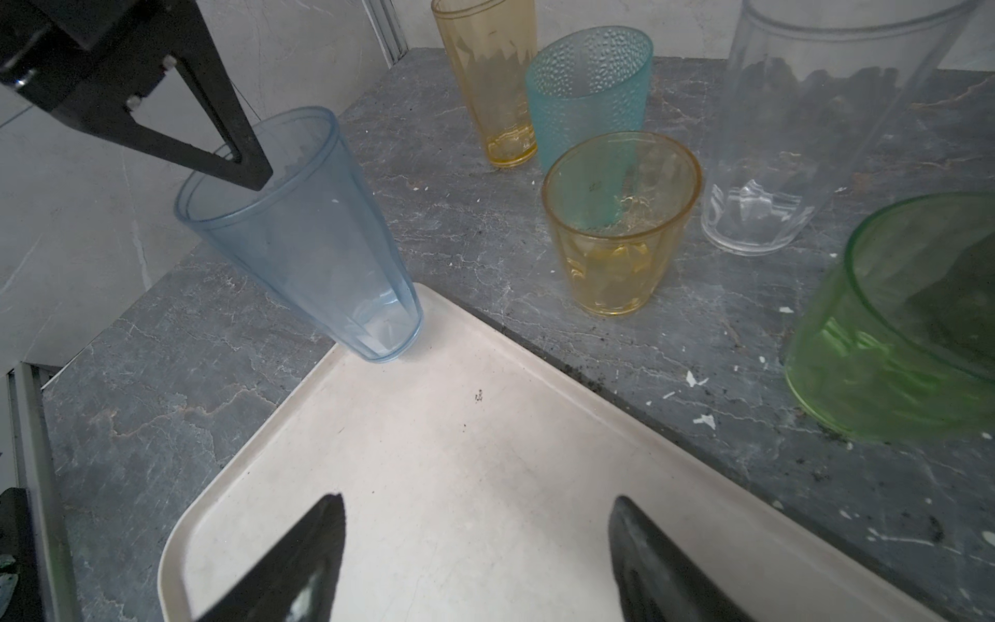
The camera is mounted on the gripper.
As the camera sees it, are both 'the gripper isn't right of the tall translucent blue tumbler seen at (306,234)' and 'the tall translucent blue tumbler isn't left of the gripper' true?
no
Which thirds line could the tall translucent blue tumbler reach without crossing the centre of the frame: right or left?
left
